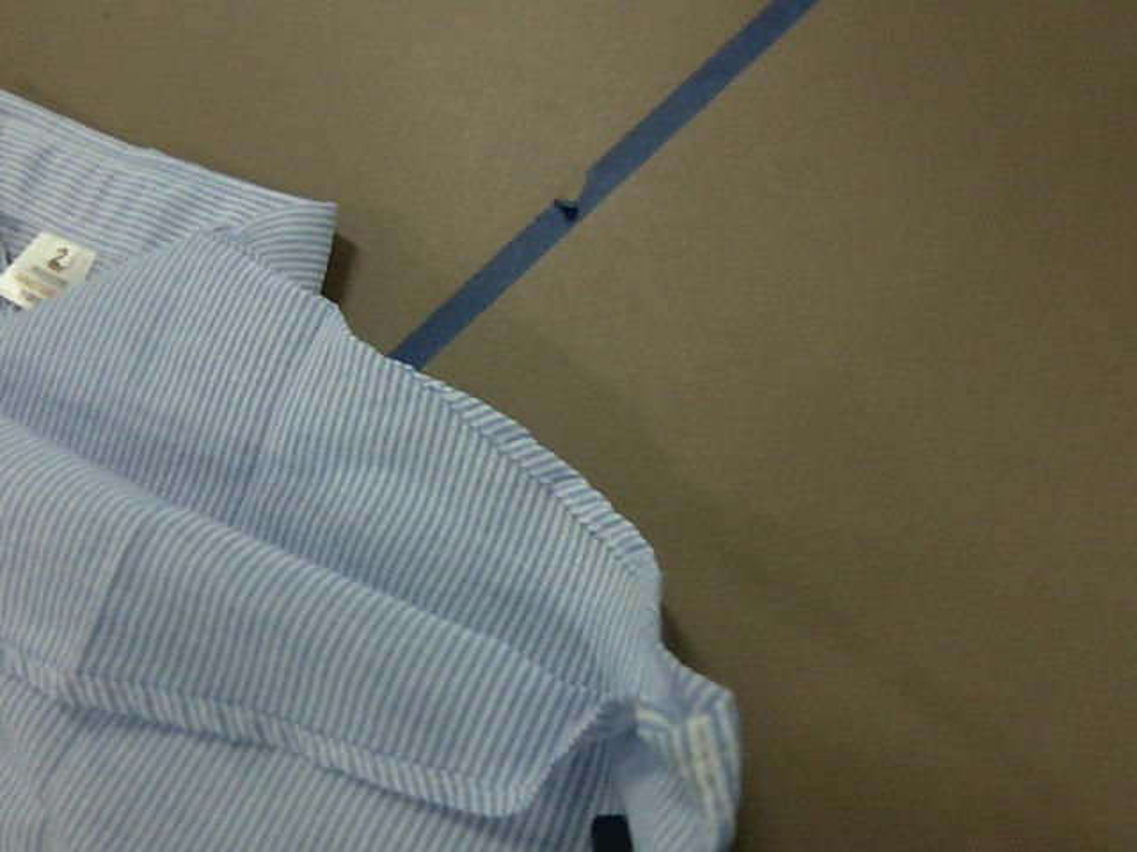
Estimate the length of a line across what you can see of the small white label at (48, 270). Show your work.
Physical size ≈ 2.4 cm
Edges: (17, 303), (74, 243)
Size in pixels = sqrt((74 - 17)^2 + (303 - 243)^2) = 83 px
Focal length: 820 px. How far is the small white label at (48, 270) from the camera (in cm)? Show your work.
Depth = focal length * physical size / size in pixels = 820 * 2.4 / 83 = 23.7 cm
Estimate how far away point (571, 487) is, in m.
0.177
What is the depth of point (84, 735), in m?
0.171
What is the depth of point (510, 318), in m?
0.204
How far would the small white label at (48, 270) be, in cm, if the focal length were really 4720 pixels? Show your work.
Depth = focal length * physical size / size in pixels = 4720 * 2.4 / 83 = 136.5 cm
